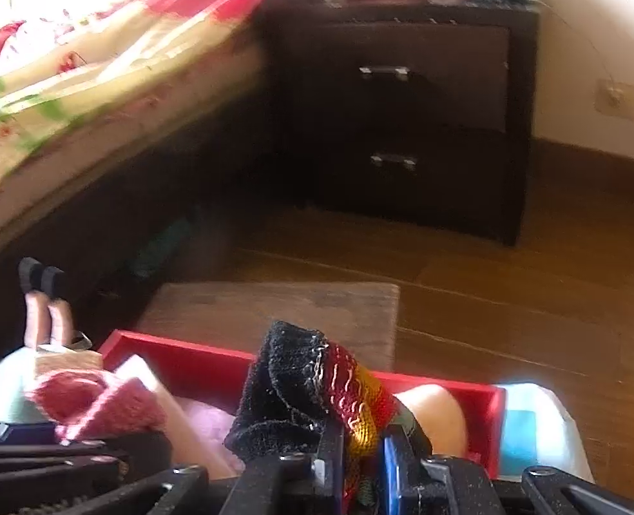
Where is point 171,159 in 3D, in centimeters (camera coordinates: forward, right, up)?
(80.7, -25.6, 17.5)

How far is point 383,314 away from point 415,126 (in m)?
0.554

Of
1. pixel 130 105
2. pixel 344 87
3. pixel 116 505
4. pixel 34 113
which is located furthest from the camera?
pixel 344 87

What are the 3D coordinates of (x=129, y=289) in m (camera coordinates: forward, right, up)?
(0.961, -0.397, -0.059)

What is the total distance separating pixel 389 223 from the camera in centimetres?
105.9

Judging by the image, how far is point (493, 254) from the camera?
3.029ft

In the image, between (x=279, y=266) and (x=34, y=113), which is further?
(x=279, y=266)

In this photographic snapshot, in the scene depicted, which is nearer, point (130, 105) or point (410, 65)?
point (130, 105)

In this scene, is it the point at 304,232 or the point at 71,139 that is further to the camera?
the point at 304,232

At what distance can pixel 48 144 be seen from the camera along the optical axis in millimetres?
568

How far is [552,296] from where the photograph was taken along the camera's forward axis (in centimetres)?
79.8

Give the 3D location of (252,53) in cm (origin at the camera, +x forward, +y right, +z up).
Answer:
(92.5, -13.8, 42.3)

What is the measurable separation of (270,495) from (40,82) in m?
0.922

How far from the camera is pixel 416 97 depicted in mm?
855

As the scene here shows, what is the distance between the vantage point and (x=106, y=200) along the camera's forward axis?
699 millimetres

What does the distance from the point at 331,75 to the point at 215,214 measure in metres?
0.408

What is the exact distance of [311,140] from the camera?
1.027 metres

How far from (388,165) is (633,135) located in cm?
65.2

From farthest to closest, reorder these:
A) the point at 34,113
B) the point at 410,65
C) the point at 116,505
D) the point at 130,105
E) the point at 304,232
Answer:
1. the point at 304,232
2. the point at 410,65
3. the point at 130,105
4. the point at 34,113
5. the point at 116,505

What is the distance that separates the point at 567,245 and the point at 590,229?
104 millimetres

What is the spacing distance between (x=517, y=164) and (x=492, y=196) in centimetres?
9.0

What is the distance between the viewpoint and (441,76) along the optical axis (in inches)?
31.67

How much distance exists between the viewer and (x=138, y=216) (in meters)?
0.769
